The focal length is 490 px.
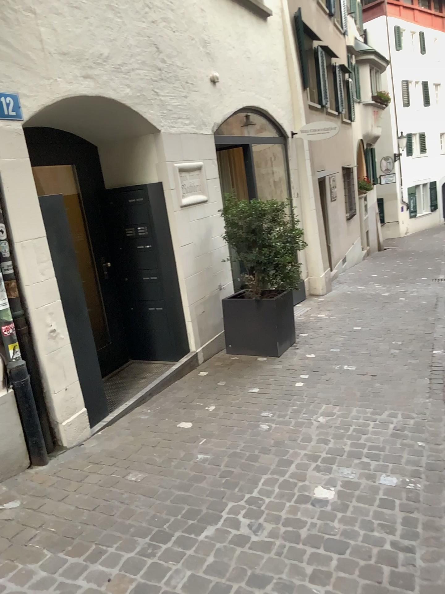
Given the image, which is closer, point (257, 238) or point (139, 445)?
point (139, 445)

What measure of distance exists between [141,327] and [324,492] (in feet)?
8.87

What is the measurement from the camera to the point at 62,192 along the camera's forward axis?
3.63 meters

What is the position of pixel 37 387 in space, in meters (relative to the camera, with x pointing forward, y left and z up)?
(3.18, 1.20, -0.59)

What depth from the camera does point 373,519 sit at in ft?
7.70

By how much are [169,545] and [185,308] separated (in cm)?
275

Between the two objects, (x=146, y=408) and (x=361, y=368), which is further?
(x=361, y=368)

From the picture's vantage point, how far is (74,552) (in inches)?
88.7

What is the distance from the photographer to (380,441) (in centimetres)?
310

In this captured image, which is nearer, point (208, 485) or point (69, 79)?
point (208, 485)

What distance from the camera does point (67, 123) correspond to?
157 inches

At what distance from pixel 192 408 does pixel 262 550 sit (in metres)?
1.75

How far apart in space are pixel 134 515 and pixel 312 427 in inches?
54.8

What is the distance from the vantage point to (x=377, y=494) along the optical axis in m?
2.55

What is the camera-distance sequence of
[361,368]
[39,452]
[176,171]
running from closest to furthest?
[39,452] < [361,368] < [176,171]

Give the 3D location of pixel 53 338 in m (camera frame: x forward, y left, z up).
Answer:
(3.26, 1.12, -0.29)

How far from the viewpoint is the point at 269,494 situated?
262cm

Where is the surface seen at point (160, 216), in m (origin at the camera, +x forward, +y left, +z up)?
(4.57, 0.59, 0.73)

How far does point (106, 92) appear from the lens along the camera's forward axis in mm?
3742

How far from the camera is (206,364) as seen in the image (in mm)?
4922

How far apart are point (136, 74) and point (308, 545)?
146 inches

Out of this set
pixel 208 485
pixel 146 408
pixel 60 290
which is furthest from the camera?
pixel 146 408

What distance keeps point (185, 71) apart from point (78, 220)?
1834 mm
